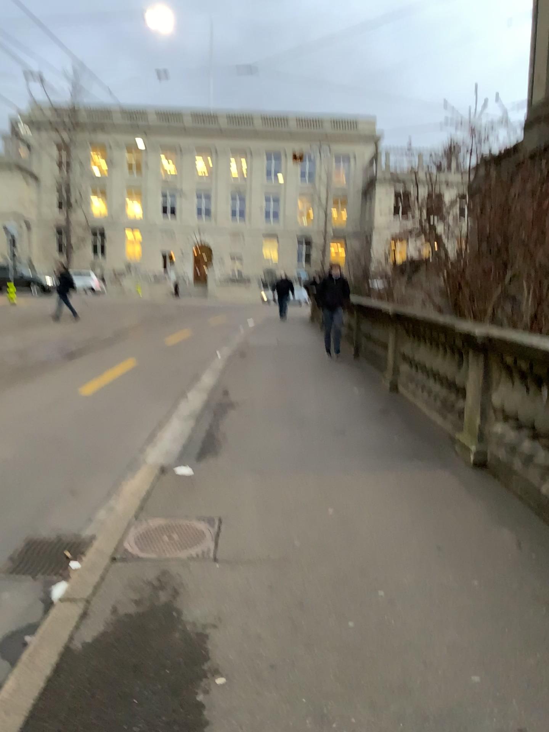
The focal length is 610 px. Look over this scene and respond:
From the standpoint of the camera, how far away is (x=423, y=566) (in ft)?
10.3

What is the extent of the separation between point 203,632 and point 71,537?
59.7 inches

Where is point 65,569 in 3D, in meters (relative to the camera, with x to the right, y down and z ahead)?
(-1.11, 1.13, 3.24)

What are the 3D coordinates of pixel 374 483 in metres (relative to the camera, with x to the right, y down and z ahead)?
(0.74, 0.91, 4.40)

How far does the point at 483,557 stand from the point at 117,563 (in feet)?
6.34

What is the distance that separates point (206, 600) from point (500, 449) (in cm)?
270

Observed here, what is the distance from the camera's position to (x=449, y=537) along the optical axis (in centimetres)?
347

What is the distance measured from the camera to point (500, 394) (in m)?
4.60

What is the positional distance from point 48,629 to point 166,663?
0.56m

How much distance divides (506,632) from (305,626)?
0.85 m

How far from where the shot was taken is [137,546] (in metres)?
3.33

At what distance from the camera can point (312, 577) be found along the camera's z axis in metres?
3.00

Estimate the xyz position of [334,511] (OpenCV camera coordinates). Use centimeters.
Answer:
(39, 98, 385)

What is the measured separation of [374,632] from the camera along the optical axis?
2.55 meters

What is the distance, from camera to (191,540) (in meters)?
3.39

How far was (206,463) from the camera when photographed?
15.8 ft

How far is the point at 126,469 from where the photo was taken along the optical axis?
4.98 meters
